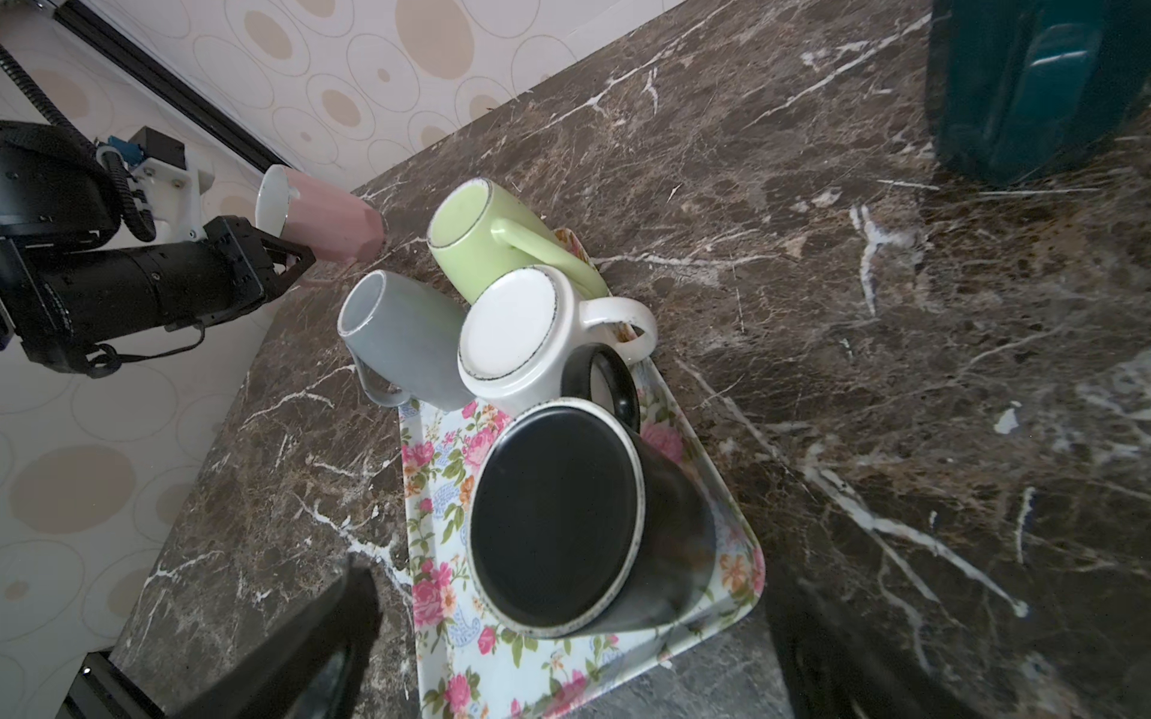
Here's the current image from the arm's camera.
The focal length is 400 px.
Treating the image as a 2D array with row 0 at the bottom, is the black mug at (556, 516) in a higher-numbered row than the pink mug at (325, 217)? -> No.
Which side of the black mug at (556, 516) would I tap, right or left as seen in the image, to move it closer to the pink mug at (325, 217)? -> Right.
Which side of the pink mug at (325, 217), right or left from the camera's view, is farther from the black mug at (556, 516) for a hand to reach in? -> Left.
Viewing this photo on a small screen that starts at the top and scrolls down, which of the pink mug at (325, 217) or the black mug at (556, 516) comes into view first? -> The pink mug.
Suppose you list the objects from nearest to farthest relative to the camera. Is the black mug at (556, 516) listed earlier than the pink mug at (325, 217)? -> Yes.
